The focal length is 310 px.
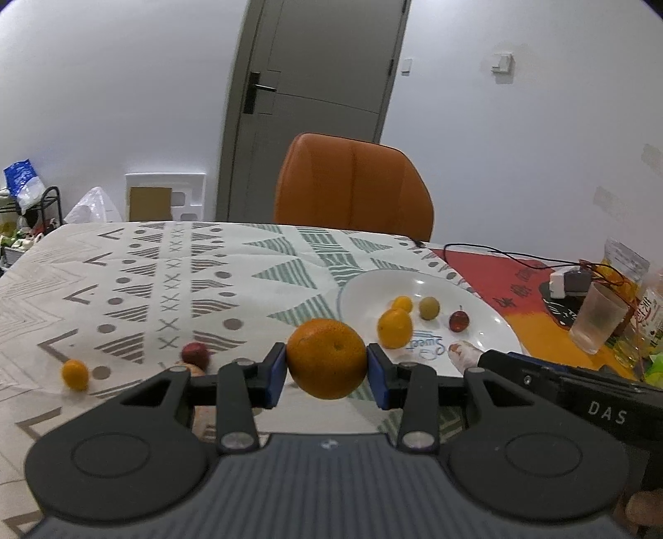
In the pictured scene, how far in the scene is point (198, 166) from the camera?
1463mm

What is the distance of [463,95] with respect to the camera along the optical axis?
1.033 m

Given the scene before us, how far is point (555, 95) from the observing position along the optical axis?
634 mm

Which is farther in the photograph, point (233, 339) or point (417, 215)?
point (417, 215)

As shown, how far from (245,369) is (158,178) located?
1.645 metres

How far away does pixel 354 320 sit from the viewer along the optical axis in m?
0.291

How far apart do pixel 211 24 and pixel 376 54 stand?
924 mm

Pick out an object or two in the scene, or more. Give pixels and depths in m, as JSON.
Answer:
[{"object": "patterned tablecloth", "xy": [174, 265], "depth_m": 0.349}]

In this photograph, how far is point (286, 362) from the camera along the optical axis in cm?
13.2

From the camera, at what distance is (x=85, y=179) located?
1248 millimetres

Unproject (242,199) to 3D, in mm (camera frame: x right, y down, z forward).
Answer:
(-476, -428, 1627)

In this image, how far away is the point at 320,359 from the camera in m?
0.126

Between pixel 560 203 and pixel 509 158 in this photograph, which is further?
pixel 509 158

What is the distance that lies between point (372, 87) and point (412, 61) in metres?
0.290

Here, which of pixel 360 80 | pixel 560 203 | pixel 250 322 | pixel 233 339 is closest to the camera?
pixel 233 339

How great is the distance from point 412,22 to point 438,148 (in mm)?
878

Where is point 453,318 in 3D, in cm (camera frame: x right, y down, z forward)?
(14.5, 4.9, 33.5)

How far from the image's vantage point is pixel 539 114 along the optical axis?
2.342 ft
